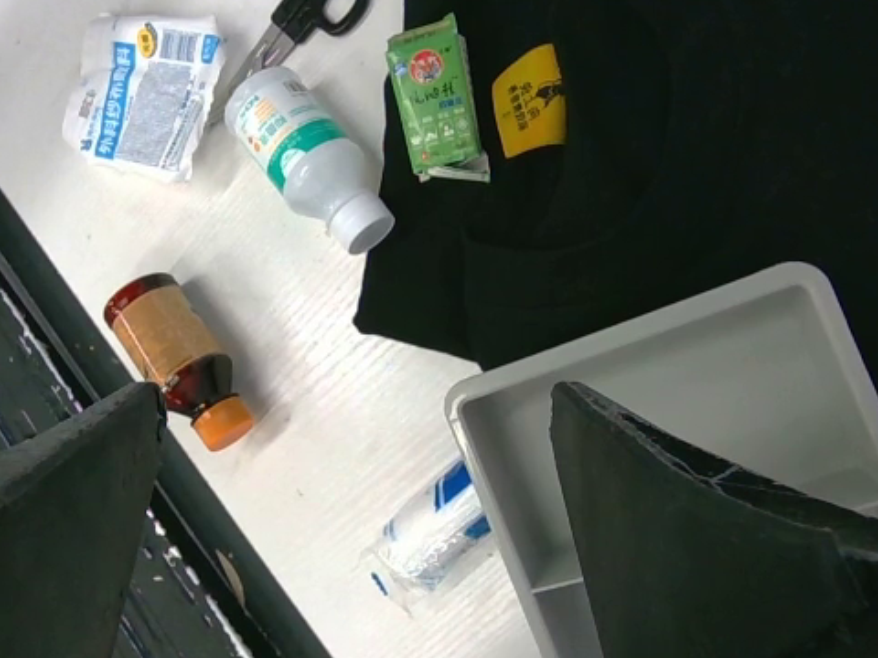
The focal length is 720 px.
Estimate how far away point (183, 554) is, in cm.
41.5
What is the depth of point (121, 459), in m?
0.123
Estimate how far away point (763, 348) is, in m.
0.278
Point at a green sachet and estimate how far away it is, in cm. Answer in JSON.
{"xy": [438, 97], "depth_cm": 32.1}
